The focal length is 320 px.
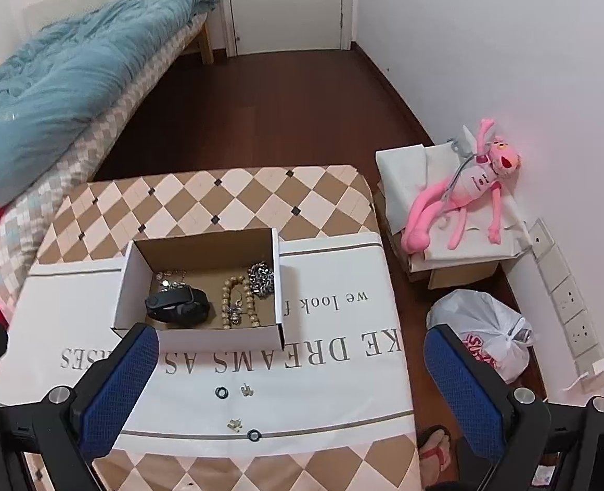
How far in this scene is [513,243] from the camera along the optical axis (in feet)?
2.44

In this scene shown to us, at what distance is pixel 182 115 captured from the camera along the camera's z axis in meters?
1.55

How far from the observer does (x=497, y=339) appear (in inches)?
23.79

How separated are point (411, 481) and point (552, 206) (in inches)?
26.99

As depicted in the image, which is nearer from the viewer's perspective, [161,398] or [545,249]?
[161,398]

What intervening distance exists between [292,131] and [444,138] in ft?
2.24

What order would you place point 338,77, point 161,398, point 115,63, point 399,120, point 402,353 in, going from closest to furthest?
point 161,398
point 402,353
point 115,63
point 399,120
point 338,77

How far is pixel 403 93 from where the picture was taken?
1.44 meters

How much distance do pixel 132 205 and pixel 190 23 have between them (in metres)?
1.42

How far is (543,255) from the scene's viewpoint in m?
0.64

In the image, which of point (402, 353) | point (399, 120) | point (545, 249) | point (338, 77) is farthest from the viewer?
point (338, 77)

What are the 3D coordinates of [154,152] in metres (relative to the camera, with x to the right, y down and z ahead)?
(-0.688, -0.433, 1.348)

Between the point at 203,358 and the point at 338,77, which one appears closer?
the point at 203,358

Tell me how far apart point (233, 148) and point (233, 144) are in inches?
1.13

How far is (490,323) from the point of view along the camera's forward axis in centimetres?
65.6

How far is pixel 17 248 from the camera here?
0.43 metres

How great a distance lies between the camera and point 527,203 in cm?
69.5

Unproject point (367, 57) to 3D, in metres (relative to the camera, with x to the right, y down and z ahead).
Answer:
(0.456, -1.267, 1.877)

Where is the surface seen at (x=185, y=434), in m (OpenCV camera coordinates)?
(-0.122, 0.205, 0.287)

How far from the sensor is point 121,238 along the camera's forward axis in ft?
1.48

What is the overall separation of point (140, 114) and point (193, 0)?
2.409 feet

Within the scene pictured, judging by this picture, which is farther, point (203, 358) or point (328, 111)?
point (328, 111)

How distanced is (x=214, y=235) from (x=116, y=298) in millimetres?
135
